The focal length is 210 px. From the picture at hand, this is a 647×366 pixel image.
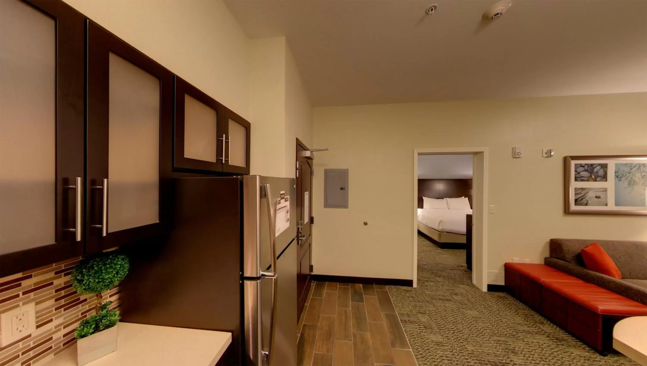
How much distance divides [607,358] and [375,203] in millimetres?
2549

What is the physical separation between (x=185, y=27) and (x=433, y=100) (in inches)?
123

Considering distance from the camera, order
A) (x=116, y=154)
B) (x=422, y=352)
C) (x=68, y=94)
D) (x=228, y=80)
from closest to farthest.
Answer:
(x=68, y=94) < (x=116, y=154) < (x=228, y=80) < (x=422, y=352)

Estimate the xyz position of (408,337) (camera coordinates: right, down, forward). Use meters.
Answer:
(0.86, 1.55, 2.07)

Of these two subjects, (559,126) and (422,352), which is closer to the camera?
(422,352)

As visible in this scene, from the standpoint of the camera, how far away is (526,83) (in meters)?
2.59

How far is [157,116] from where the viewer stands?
881 mm

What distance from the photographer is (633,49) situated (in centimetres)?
192

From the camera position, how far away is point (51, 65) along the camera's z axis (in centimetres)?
55

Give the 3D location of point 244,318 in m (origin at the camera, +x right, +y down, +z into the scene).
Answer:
(-0.36, 0.61, 0.92)

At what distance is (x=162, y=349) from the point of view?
832mm

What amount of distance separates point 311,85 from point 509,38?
1.99 metres

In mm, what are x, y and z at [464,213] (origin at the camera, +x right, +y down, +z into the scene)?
(3998, 873, 5844)

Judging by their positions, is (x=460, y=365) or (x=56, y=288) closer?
(x=56, y=288)

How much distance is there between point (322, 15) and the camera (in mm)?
1583

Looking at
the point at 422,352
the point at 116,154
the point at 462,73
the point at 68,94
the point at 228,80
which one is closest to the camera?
the point at 68,94

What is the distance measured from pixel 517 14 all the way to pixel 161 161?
2.57 meters

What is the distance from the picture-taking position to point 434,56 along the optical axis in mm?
2074

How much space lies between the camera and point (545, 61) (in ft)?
6.99

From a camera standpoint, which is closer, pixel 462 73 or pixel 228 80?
pixel 228 80

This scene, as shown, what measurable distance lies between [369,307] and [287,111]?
2476 millimetres

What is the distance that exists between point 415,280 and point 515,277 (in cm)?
129

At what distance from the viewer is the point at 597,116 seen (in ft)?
9.33
